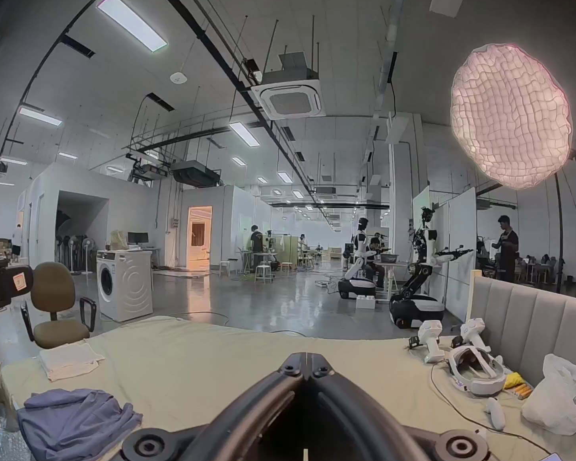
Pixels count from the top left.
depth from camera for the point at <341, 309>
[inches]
132.9 inches
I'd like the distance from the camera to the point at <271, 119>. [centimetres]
384.5 centimetres
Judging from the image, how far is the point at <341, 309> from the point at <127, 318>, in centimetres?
310.5 centimetres
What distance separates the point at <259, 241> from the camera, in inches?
286.6 inches
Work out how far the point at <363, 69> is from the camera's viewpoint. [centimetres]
432.0 centimetres
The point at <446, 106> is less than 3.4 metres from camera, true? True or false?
false
